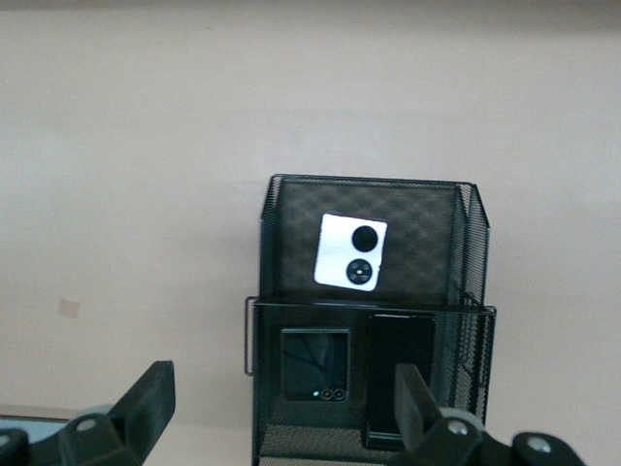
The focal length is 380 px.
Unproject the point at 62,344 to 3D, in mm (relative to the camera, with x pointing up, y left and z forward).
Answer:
(-165, 377, 560)

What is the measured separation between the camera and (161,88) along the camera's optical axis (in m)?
0.514

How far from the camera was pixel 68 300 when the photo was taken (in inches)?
21.74

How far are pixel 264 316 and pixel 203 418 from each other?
0.870ft

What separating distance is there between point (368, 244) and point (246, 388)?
0.294 meters

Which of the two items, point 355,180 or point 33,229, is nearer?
point 355,180

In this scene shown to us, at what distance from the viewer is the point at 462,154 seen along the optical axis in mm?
506

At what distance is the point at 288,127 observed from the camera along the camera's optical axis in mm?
512

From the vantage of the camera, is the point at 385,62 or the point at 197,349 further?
the point at 197,349

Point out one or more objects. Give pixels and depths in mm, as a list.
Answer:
- long slim black phone (400, 342): 423 mm

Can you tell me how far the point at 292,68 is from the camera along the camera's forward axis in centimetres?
50.4

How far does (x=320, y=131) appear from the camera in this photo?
511mm

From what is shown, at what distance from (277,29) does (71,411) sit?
2.097 feet

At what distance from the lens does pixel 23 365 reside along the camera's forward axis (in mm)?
567

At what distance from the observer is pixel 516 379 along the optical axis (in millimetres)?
535

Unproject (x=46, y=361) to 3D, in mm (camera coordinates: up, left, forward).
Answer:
(-193, 405, 564)

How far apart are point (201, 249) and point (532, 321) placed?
1.574ft
